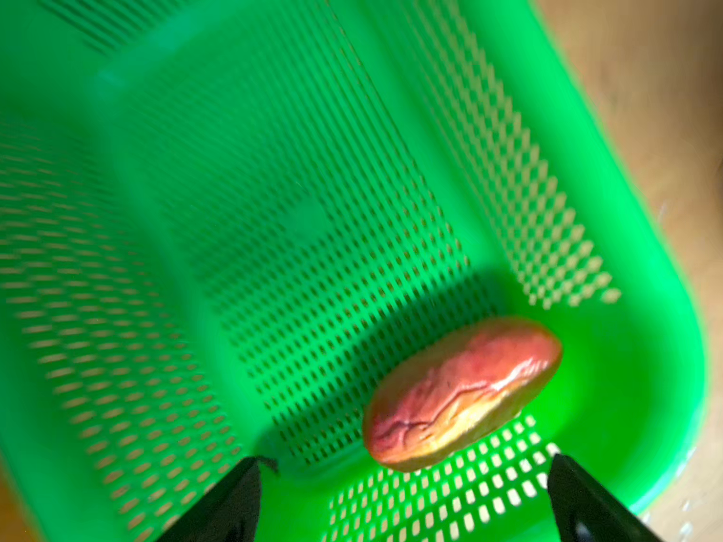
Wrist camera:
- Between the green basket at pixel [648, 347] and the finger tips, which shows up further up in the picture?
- The green basket at pixel [648, 347]
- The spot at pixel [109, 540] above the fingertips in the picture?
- No
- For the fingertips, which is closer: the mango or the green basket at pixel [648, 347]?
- The mango
